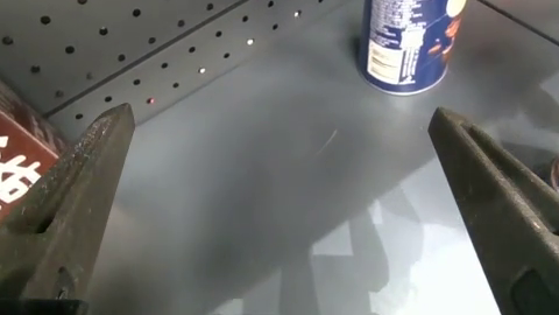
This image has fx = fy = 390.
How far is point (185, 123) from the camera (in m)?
0.311
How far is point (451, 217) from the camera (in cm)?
23.5
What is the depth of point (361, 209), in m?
0.247
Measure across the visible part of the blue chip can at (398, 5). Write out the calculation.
Actual span ~ 5.5 cm
Edges: (365, 2), (460, 12)
Span in the image = sqrt((460 - 365)**2 + (12 - 2)**2) = 96 px
